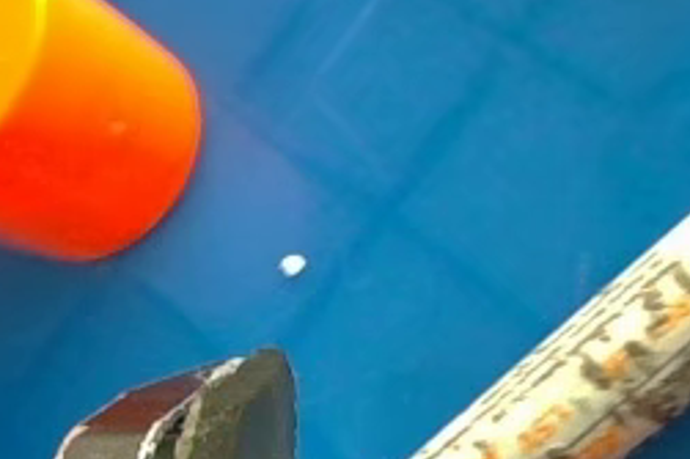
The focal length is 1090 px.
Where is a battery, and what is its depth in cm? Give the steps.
Position in the image: (584, 397)
Edges: (539, 347), (628, 451)
Size in the image = sqrt((628 - 539)^2 + (451 - 347)^2) = 137 px
Physical size: about 1.3 cm
Depth = focal length * physical size / size in the image = 1090 * 1.3 / 137 = 10.3 cm
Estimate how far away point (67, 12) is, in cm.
11.2
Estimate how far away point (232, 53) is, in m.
0.136
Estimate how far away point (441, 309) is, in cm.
11.7
